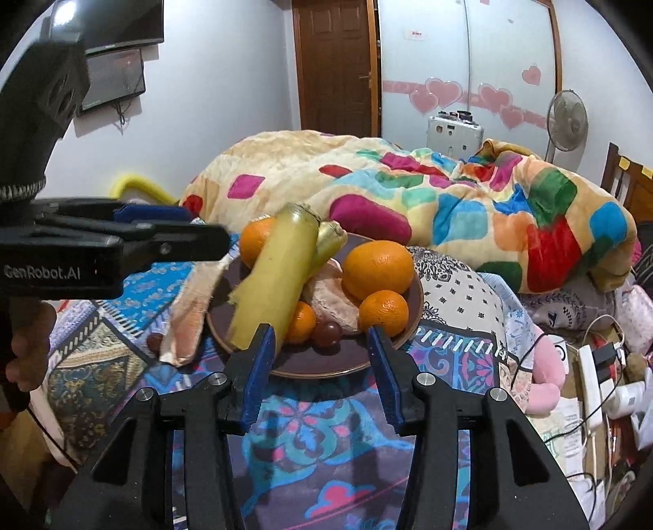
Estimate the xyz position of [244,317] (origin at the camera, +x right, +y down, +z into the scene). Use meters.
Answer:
(-0.047, 0.030, 0.151)

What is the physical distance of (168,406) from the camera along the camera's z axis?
6.4cm

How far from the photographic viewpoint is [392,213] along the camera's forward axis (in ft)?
1.411

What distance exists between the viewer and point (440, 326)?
0.641 feet

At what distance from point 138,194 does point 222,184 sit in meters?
0.830

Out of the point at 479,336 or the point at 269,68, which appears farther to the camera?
the point at 269,68

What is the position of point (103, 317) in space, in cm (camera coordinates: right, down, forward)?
(-26.6, 5.8, 22.4)

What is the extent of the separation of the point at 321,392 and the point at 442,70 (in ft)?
6.893

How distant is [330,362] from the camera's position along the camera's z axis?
0.549 ft

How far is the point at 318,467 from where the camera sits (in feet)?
0.393

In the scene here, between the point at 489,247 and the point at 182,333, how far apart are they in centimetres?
48.4

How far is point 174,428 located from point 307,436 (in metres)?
0.103

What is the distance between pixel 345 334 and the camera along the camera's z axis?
0.195 m

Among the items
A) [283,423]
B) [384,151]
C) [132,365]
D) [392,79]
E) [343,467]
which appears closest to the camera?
[343,467]

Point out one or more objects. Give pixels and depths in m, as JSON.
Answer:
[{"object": "pinkish root", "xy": [331, 302], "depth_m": 0.197}, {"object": "dark red grape", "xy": [327, 334], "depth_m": 0.175}, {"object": "dark round plate", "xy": [327, 367], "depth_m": 0.159}]

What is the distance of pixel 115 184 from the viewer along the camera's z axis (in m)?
0.911

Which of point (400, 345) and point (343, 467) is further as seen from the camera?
point (400, 345)

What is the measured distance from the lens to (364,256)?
0.677ft
